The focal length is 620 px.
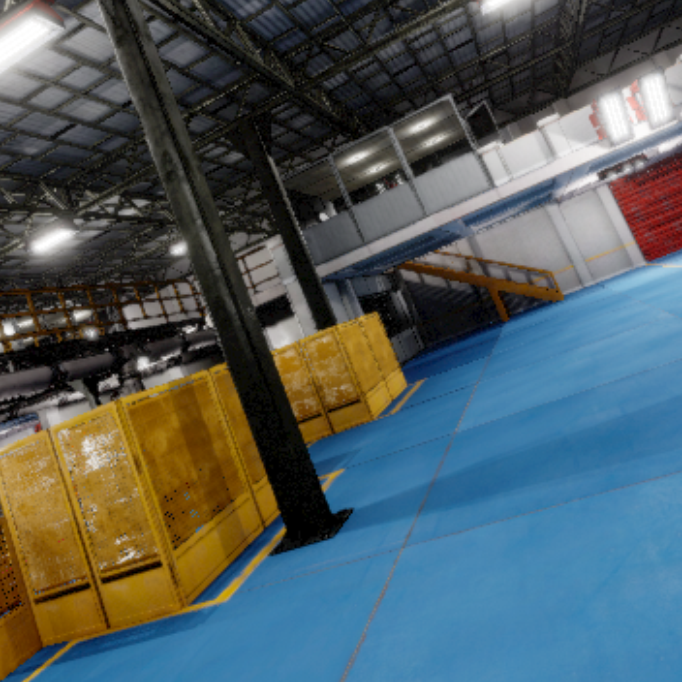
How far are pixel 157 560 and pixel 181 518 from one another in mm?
512

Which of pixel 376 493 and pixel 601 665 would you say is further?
pixel 376 493

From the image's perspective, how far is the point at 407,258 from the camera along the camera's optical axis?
83.8ft

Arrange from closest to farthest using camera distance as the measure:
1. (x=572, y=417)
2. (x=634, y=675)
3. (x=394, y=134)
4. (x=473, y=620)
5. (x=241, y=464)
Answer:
(x=634, y=675) < (x=473, y=620) < (x=572, y=417) < (x=241, y=464) < (x=394, y=134)

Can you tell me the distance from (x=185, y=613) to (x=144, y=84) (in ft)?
20.1

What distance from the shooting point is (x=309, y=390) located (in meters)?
14.9

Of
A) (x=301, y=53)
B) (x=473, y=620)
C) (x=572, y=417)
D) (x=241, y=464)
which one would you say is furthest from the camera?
(x=301, y=53)

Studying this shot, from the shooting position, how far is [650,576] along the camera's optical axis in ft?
13.6

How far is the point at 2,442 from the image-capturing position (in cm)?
3871

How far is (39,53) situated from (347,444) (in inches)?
383

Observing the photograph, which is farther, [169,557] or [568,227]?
[568,227]

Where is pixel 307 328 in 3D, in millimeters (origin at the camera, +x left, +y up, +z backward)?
(1059, 538, -18866)

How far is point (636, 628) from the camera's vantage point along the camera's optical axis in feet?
12.2

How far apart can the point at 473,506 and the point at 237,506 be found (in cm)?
332

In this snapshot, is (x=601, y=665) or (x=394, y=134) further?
(x=394, y=134)

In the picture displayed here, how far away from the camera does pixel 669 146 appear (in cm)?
2113

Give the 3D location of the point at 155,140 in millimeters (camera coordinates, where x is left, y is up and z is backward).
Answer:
(2390, 2606, -7532)

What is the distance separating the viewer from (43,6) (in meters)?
7.92

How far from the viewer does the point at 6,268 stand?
23184 mm

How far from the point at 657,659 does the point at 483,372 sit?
38.1ft

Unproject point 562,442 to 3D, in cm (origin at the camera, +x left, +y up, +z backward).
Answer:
(-244, -104, -737)

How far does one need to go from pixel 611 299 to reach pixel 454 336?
11.0 m

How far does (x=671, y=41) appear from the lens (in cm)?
2536
